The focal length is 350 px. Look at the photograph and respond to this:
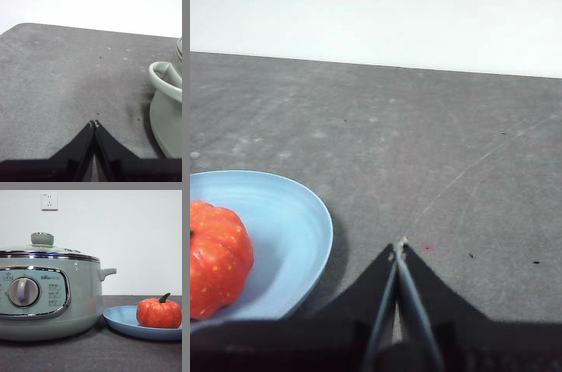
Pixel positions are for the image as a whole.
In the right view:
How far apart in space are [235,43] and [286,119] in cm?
38.3

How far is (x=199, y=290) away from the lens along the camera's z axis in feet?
0.684

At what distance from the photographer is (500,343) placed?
52 millimetres

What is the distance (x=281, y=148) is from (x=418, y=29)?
1.362 feet

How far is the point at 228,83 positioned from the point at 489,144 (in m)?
0.455

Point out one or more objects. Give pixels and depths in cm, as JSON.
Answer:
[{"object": "pumpkin", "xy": [195, 260], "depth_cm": 21.0}, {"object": "blue plate", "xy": [302, 224], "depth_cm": 30.8}]

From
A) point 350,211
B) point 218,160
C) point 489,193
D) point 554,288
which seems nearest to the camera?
point 554,288

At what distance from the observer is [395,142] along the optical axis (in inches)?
17.72

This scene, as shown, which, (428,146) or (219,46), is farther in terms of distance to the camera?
(219,46)

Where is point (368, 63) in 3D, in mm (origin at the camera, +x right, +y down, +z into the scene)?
(-15, -258, 740)

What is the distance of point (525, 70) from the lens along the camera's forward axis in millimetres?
688

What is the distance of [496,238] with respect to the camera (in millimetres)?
304

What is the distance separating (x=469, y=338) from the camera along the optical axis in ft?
0.175

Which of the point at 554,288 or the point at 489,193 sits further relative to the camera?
the point at 489,193

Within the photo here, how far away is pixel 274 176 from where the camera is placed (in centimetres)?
33.7

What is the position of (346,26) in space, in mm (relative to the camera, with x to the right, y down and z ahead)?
(-58, -322, 708)

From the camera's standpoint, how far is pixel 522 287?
0.260 m

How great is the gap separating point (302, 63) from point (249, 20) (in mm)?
139
